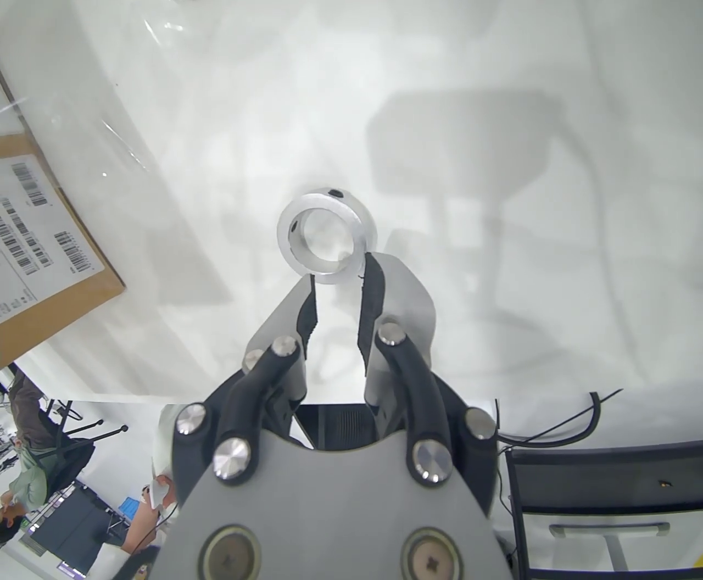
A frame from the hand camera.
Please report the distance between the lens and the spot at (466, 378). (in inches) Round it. 6 in.
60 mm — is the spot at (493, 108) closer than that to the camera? Nope.
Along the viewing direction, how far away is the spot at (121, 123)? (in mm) 150 mm.
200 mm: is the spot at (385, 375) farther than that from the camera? Nope.
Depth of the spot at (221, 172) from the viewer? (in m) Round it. 0.15 m.
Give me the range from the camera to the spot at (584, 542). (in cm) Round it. 99 cm.
